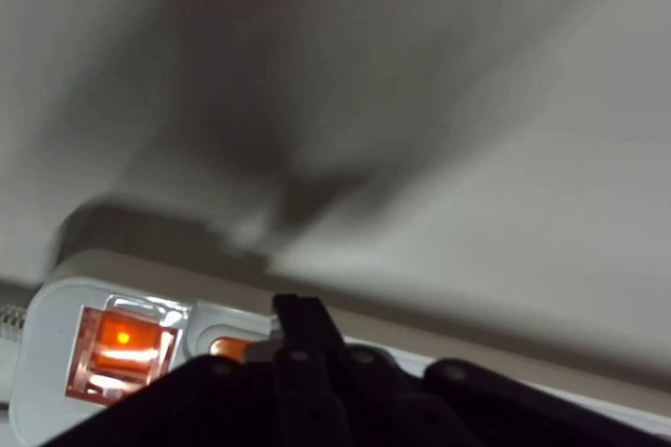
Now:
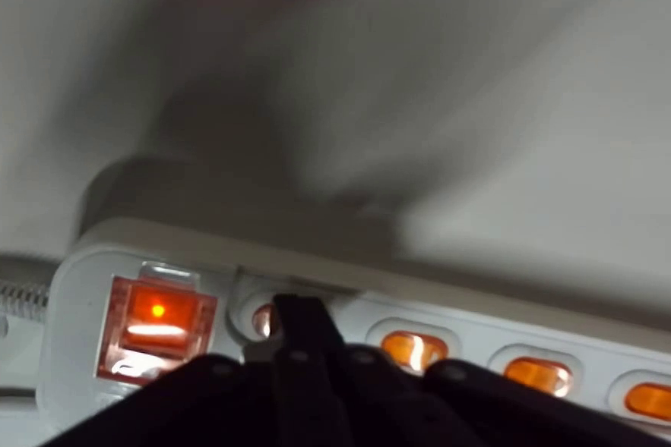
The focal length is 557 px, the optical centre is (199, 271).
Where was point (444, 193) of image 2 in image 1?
[391, 237]
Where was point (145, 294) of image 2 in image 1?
[112, 323]
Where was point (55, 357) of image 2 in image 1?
[27, 377]
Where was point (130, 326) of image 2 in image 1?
[97, 351]
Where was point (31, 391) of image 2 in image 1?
[5, 406]
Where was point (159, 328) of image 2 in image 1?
[124, 353]
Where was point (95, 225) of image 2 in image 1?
[71, 255]
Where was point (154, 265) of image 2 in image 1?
[121, 299]
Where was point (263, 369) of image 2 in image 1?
on the gripper
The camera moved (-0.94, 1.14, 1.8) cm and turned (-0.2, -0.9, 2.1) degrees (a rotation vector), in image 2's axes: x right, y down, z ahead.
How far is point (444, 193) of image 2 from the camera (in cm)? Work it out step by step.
Same point in image 1: (391, 237)
Lens distortion: small
Without the rotation = (391, 237) rotated by (0.2, 0.9, -2.1) degrees = (399, 228)
Shift in x = 399 - 444 = -45 px
Pixels from centre = 399 - 199 = 200 px
Depth = (focal length · move right - pixels from centre · move ahead) / shift = (557 · (-0.94) - 200 · 1.8) / (-45) = (-523.58 - 360) / (-45) = -883.58 / (-45) = 19.6 cm
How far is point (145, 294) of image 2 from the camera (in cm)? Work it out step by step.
Same point in image 1: (112, 323)
Lens distortion: small
Without the rotation = (112, 323) rotated by (0.2, 0.9, -2.1) degrees = (123, 324)
Shift in y = 324 - 294 = 30 px
Pixels from centre = 324 - 271 = 53 px
Depth = (focal length · move down - pixels from centre · move ahead) / shift = (557 · 1.14 - 53 · 1.8) / 30 = (634.98 - 95.4) / 30 = 539.58 / 30 = 18.0 cm
